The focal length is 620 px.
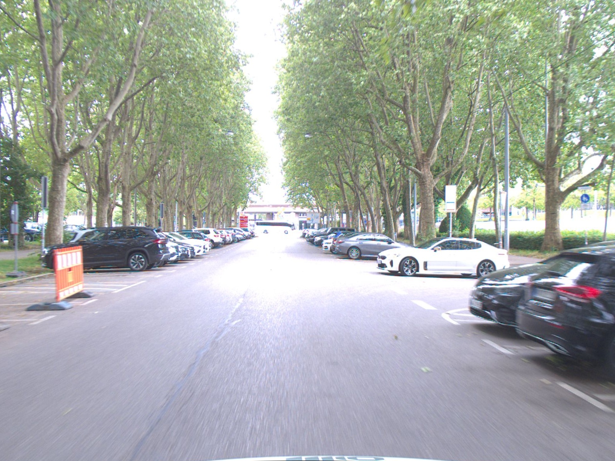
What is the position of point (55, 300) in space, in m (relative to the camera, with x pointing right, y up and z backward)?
(-5.65, -1.51, -13.88)

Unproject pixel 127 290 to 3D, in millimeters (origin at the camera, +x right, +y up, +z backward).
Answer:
(-4681, -1477, -16113)

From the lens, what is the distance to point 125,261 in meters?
23.3

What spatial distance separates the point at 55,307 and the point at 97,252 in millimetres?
11621

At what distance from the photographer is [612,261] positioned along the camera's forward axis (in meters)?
6.76

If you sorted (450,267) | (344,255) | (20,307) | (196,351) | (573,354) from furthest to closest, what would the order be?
(344,255) > (450,267) > (20,307) > (196,351) > (573,354)

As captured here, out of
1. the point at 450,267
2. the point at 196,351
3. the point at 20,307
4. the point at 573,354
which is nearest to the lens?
the point at 573,354

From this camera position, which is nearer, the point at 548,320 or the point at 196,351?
the point at 548,320

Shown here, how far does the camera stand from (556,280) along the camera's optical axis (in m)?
7.14

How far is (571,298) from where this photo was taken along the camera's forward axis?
6.84m

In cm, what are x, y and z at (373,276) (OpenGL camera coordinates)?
(222, -148, -2091)

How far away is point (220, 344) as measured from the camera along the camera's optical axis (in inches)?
327

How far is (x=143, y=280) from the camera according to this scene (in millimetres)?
19262

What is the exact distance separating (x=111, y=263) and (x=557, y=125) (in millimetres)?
26042

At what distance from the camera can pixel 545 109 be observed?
42067 mm

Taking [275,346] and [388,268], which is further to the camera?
[388,268]

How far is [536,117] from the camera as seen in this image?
44107mm

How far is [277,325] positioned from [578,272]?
4.70 meters

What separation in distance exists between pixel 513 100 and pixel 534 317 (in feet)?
133

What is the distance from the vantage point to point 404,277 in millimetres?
21461

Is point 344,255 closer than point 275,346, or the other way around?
point 275,346

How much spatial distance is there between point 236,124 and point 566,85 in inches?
1453

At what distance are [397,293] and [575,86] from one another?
65.7 ft
